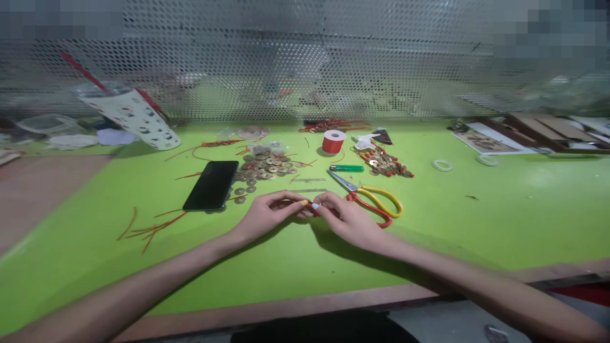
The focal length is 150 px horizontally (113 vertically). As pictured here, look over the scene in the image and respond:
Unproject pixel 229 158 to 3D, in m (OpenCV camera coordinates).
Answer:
(-0.201, -0.047, 0.405)

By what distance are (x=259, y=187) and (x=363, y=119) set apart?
53.9 centimetres

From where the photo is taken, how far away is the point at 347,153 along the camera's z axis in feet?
1.457

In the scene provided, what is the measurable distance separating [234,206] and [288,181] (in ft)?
0.425

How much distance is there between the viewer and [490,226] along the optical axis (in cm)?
30.0

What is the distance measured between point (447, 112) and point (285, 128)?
2.323 ft

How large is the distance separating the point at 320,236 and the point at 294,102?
30.17 inches

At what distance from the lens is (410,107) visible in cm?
65.4

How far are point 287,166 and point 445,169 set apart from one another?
428 millimetres

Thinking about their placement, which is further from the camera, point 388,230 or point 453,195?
point 453,195

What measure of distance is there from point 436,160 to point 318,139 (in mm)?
350

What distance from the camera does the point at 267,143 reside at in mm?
454

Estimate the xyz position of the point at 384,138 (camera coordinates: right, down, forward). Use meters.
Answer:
(0.266, -0.146, 0.499)

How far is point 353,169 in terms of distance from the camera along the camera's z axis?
1.279 ft

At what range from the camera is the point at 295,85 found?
678mm

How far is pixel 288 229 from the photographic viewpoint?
0.283 metres

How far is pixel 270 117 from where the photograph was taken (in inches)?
32.00

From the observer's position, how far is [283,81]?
65.9 cm

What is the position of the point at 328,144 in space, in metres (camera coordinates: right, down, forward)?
(0.067, -0.101, 0.428)
